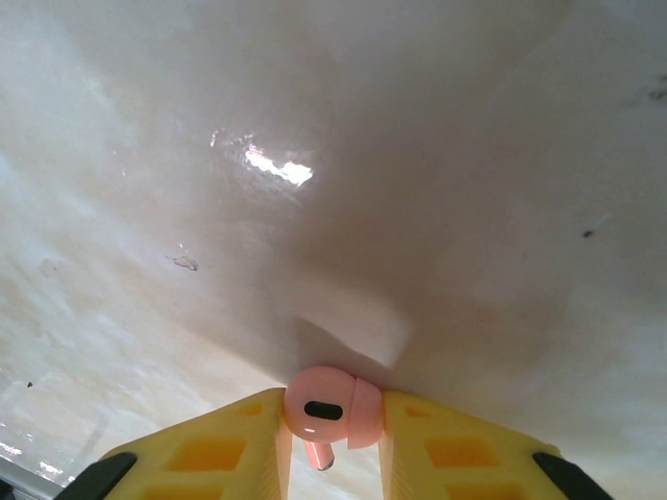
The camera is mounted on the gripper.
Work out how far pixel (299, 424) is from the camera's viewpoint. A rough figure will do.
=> Approximately 8cm
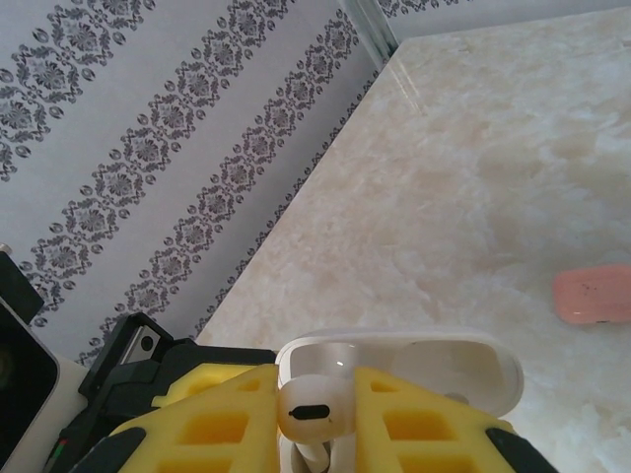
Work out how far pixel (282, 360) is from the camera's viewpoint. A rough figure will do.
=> Approximately 10cm
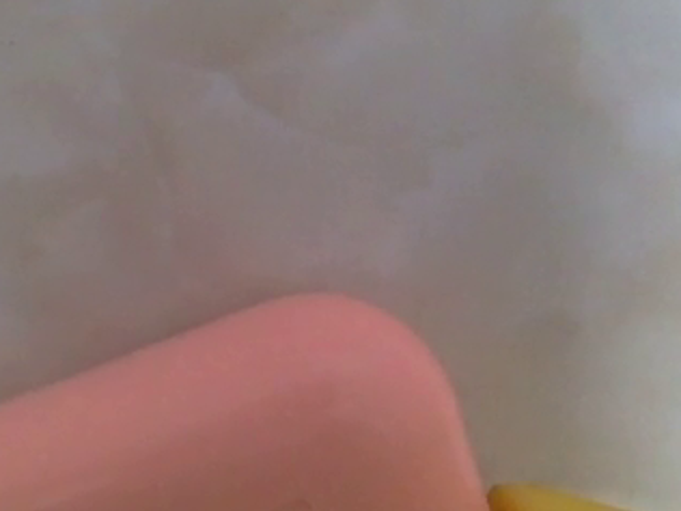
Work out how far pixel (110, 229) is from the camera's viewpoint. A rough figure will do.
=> Approximately 9cm
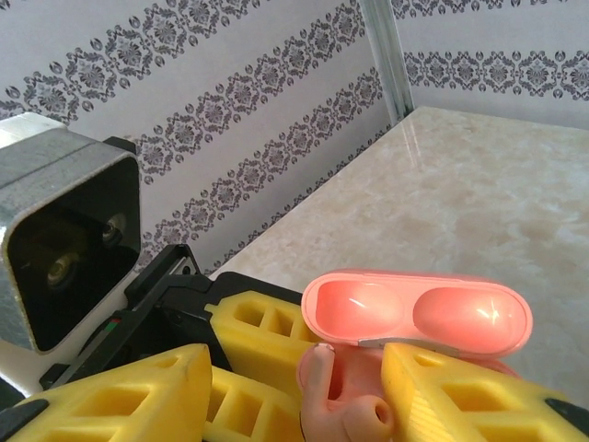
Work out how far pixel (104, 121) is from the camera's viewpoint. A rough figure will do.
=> Approximately 52cm
